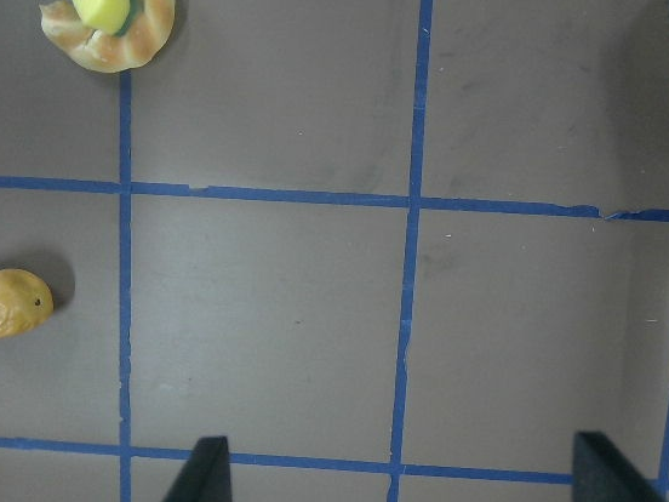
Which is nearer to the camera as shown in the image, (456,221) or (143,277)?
(456,221)

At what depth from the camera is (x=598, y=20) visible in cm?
43.1

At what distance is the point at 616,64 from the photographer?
43.6cm

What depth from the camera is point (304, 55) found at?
17.93 inches

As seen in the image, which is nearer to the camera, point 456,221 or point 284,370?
point 456,221

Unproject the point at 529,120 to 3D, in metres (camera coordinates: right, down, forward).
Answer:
(0.159, -0.106, 0.449)

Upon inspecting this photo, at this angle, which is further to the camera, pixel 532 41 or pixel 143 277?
pixel 143 277

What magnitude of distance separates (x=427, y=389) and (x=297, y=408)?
11.6cm

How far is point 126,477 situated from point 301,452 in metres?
0.164

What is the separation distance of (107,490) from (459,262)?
385mm

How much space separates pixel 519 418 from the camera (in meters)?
0.489

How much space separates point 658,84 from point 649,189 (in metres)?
0.085

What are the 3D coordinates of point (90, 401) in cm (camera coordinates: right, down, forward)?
(-22.0, 13.6, 51.9)

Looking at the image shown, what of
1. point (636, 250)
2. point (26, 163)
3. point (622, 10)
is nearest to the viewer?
point (622, 10)

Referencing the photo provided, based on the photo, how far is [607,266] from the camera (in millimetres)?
462

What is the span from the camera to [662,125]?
44.0 cm

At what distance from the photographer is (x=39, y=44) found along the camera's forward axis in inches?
18.70

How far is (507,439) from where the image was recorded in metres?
0.493

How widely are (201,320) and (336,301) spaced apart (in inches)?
4.71

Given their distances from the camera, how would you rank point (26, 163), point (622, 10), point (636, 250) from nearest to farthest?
point (622, 10) < point (636, 250) < point (26, 163)

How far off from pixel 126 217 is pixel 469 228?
29.3 cm

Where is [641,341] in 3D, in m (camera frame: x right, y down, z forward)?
(0.263, 0.078, 0.470)

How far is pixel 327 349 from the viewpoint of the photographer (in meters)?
0.493
